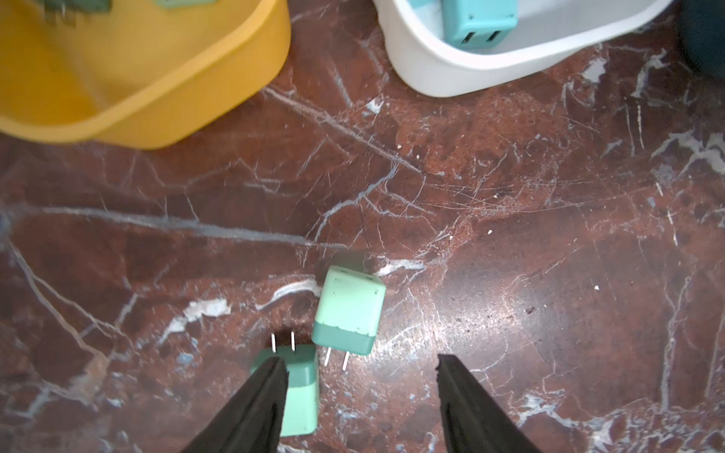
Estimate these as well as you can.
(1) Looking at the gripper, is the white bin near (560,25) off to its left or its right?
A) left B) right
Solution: B
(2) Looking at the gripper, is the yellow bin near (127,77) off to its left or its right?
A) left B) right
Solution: A
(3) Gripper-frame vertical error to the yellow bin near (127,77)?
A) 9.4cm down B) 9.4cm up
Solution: B
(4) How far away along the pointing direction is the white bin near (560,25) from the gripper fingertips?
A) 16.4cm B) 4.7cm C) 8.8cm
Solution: A
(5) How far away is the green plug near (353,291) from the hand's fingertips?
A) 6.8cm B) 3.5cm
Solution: A
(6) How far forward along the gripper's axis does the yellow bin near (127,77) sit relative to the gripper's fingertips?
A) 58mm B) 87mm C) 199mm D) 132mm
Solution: D
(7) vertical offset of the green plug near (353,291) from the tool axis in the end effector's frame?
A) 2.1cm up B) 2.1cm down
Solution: B
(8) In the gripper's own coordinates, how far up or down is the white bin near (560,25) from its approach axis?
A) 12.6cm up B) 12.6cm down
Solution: A
